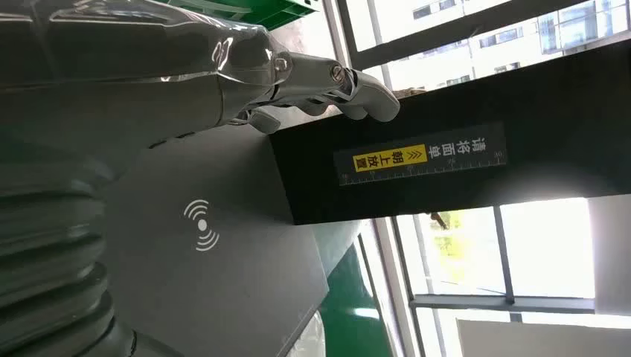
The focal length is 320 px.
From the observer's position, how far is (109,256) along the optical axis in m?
0.220

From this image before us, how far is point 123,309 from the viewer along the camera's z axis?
22.5cm
